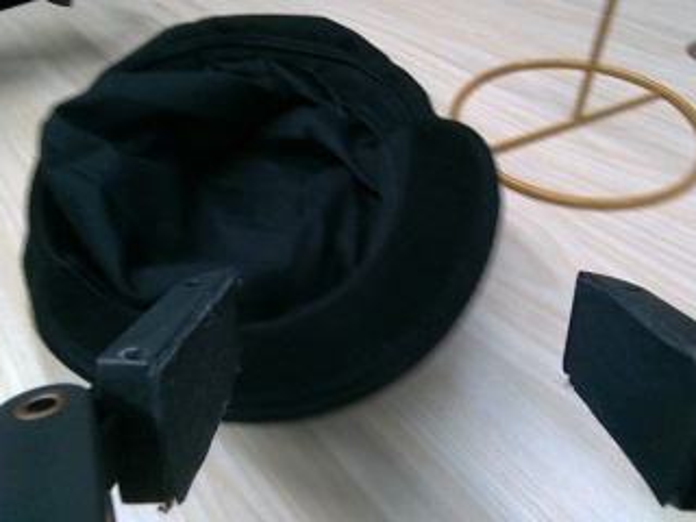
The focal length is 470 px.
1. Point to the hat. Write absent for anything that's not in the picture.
[255, 185]
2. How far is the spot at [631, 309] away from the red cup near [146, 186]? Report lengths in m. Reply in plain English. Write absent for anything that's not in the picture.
absent
